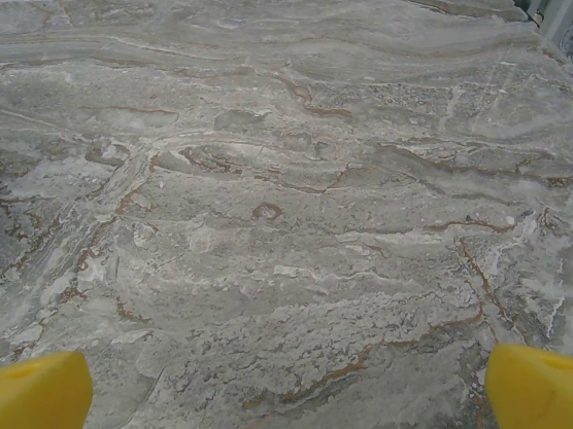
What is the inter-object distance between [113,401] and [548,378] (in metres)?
0.142

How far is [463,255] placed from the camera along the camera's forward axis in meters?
0.192

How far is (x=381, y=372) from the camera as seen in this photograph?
0.157m

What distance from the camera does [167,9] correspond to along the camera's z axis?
35.4 centimetres

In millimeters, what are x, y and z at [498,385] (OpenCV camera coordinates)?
(48, 39, 91)

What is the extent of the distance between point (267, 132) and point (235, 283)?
106 mm

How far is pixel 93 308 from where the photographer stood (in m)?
0.173

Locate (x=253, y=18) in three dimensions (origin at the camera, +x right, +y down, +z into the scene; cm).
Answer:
(-2.9, -16.9, 34.4)

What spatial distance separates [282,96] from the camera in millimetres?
272

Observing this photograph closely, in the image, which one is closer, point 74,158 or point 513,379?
point 513,379

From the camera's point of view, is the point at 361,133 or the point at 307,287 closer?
the point at 307,287

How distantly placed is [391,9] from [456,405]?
1.074 ft

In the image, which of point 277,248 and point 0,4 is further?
point 0,4

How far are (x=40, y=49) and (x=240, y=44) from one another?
156 mm

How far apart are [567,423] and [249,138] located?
20.6 centimetres

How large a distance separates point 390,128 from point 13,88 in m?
0.258

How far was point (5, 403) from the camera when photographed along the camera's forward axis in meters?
0.068

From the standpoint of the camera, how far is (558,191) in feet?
0.718

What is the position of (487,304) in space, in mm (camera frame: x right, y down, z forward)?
(88, 39, 176)

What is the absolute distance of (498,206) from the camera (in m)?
0.212

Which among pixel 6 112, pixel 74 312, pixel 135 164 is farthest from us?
pixel 6 112

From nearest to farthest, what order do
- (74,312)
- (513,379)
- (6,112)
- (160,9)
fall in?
(513,379) → (74,312) → (6,112) → (160,9)

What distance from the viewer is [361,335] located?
16.7 centimetres
